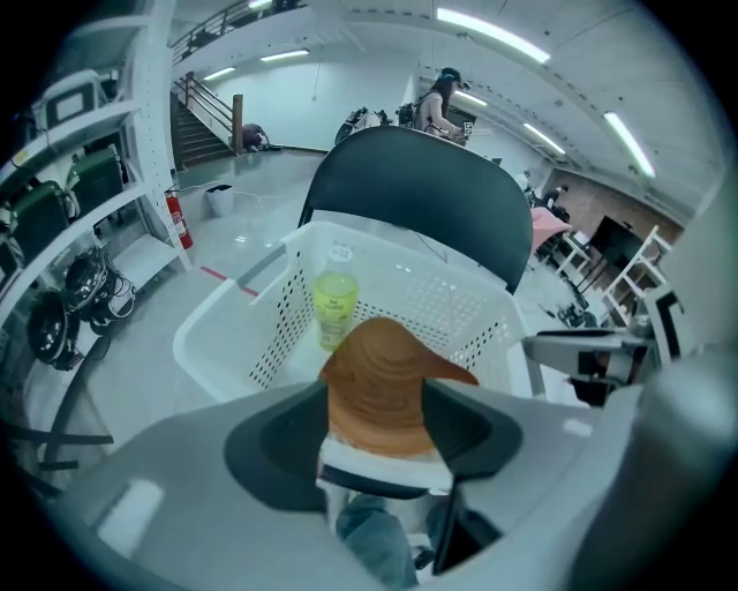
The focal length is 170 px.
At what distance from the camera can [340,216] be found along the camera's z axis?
167.8 cm

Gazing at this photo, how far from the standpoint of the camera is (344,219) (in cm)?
164.4

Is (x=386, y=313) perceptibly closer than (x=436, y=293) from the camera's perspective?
No

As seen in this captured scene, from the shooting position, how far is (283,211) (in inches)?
59.88

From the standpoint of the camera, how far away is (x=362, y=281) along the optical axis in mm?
304

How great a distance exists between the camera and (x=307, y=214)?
302 millimetres

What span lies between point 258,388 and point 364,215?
0.342 meters

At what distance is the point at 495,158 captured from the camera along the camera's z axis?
2310mm

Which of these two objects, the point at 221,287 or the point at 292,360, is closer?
the point at 221,287

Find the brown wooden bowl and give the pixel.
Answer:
(385,387)

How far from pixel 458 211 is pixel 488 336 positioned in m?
0.221

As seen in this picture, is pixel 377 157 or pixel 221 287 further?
pixel 377 157

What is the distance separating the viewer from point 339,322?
245 mm

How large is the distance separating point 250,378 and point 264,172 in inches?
128.41

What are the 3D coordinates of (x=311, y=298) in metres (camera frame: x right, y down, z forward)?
(-0.118, 0.005, 0.316)

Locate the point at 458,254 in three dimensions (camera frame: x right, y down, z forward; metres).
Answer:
(0.883, -0.434, 1.712)

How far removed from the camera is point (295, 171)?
2.395 metres

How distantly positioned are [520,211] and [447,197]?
0.142 meters
